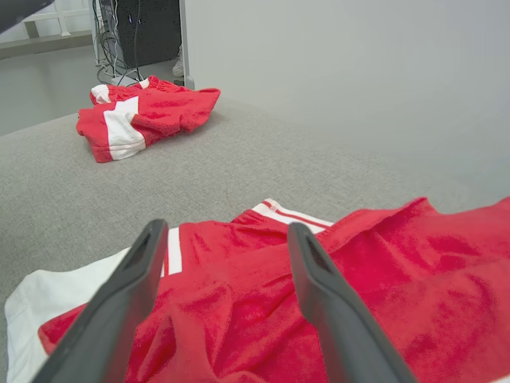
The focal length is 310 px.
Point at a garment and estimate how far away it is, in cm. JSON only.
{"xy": [120, 120], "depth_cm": 34.1}
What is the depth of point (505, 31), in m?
0.441
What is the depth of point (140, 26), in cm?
182.6
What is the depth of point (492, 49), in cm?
46.3
